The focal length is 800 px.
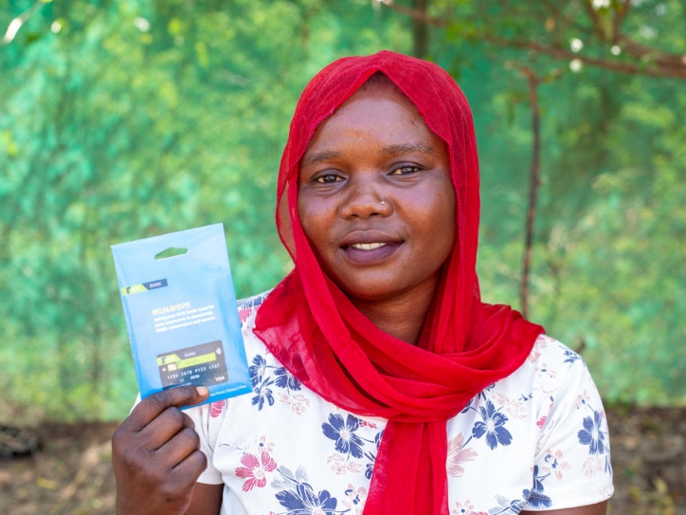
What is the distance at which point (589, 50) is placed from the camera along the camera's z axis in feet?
13.6

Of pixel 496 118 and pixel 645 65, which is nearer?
pixel 645 65

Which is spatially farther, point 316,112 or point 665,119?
point 665,119

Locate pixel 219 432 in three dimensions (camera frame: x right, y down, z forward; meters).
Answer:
(-0.27, 0.38, 1.72)

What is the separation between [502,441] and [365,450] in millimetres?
289

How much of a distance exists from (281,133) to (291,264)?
26.0 inches

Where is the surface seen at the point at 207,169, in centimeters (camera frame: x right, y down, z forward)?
(-68, -44, 403)

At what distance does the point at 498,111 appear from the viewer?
4.12m

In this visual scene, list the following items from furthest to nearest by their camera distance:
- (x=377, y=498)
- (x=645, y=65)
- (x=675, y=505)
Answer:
(x=675, y=505) → (x=645, y=65) → (x=377, y=498)

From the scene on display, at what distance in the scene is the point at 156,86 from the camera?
13.0 feet

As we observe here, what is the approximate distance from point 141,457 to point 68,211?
280 centimetres

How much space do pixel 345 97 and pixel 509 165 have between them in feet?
8.54

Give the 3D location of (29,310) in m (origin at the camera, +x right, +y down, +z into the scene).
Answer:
(-1.59, 0.27, 4.03)

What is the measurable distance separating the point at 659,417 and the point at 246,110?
2.66 metres

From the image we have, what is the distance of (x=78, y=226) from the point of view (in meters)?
4.01

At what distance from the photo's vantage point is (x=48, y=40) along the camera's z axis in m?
3.87

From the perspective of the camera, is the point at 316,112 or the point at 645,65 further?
the point at 645,65

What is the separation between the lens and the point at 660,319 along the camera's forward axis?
13.6 ft

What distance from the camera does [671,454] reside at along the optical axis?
4.11 metres

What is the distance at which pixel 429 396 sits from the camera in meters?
1.69

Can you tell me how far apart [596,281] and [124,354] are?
2.44 m

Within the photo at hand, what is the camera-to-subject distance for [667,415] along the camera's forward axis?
4241mm

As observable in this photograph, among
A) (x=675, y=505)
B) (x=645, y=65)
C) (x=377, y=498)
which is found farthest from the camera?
(x=675, y=505)
